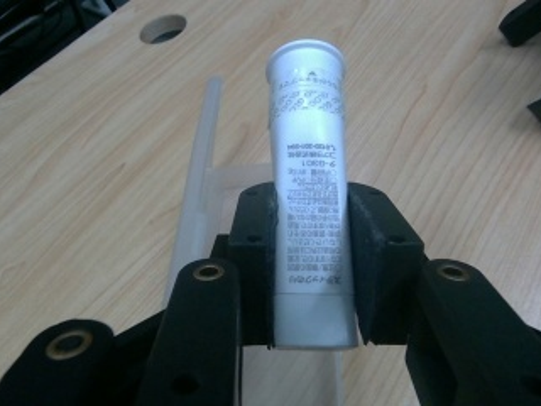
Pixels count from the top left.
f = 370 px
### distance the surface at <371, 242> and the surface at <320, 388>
0.117 metres

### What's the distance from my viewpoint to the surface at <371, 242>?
0.078 metres

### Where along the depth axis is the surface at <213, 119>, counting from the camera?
0.154 metres

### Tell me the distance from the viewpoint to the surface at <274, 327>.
0.084 metres

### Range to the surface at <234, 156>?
0.252 metres

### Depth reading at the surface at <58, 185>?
0.268 metres

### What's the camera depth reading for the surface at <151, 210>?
0.239 metres

